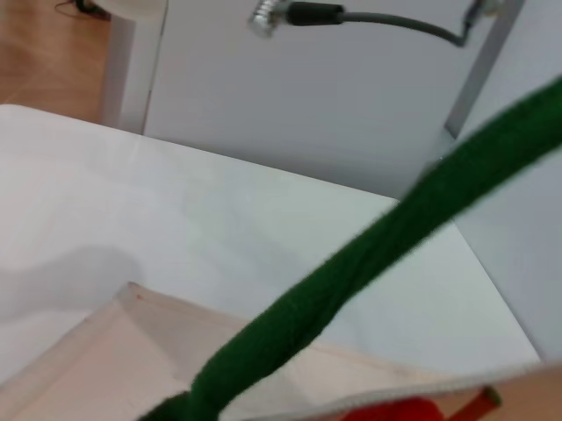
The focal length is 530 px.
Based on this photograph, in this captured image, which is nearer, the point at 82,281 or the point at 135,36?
the point at 82,281

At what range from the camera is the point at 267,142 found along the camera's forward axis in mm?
681

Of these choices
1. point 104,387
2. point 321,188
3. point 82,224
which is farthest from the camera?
point 321,188

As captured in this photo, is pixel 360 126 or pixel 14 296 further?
pixel 360 126

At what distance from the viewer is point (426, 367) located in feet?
1.429

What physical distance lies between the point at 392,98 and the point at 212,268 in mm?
354

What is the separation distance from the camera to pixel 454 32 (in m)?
0.640

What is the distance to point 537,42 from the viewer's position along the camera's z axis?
600 mm

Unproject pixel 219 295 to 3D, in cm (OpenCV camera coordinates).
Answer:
(-5.4, 6.7, 42.8)

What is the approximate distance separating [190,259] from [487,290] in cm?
32.3

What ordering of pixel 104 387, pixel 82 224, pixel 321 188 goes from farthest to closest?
pixel 321 188
pixel 82 224
pixel 104 387

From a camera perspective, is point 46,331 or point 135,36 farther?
point 135,36

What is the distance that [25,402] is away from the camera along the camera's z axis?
0.300m

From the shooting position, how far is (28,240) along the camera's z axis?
41.2cm

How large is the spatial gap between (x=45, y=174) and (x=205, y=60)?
22.5cm

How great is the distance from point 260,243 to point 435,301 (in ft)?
0.595

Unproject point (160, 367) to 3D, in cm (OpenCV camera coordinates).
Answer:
(-8.2, 10.1, 34.6)

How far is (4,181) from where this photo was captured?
464 mm

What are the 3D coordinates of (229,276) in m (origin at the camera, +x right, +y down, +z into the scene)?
(-0.049, 0.055, 0.452)

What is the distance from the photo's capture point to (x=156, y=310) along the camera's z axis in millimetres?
392

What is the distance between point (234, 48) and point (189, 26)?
5.5cm

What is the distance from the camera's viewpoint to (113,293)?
39.3cm

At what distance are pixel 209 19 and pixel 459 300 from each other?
0.401 m
